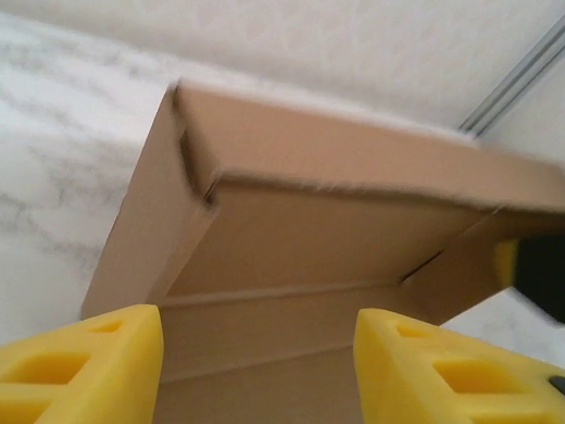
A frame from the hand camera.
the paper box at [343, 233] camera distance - 25.7 centimetres.
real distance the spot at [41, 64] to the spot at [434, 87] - 59.1 centimetres.
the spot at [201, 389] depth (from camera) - 24.1 centimetres.
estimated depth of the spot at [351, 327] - 32.5 centimetres.
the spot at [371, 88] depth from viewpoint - 66.1 centimetres.
